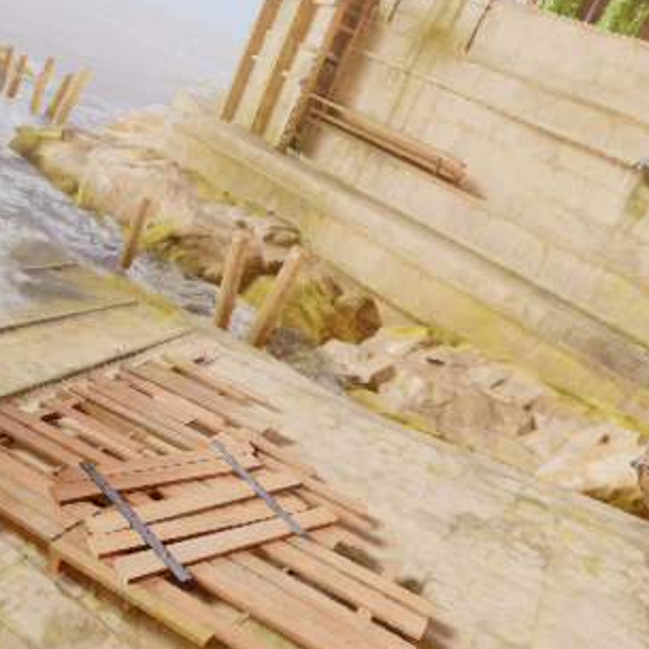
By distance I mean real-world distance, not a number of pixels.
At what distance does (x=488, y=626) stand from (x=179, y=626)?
10.4 ft

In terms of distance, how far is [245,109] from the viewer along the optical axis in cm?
2215

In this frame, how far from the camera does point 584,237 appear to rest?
1510 cm

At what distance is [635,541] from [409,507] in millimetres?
3127

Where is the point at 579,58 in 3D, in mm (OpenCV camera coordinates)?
(5700, -6005, 14942)

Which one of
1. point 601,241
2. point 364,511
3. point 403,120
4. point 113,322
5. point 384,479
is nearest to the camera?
point 364,511

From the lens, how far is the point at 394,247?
15271 millimetres

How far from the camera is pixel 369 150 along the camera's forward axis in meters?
17.5

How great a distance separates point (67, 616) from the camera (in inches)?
235

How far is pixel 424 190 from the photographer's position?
16786 millimetres

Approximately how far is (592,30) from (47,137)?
47.1 feet

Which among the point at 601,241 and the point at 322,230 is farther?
the point at 322,230

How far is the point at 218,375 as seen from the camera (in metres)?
10.6

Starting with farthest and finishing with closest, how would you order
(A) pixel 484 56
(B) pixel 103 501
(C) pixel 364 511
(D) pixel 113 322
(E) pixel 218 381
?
(A) pixel 484 56
(D) pixel 113 322
(E) pixel 218 381
(C) pixel 364 511
(B) pixel 103 501

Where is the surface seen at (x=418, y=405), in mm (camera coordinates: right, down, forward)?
(1717, 1434, 12936)

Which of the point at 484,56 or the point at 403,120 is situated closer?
the point at 484,56

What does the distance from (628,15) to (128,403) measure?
1746 cm

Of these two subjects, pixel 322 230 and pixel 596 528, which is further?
pixel 322 230

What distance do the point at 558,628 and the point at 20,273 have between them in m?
9.93

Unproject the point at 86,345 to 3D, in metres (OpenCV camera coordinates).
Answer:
(-3.70, 0.29, 10.48)

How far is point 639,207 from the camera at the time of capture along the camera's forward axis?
14.5 m

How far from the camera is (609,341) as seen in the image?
44.1 ft

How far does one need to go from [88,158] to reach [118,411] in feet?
37.6
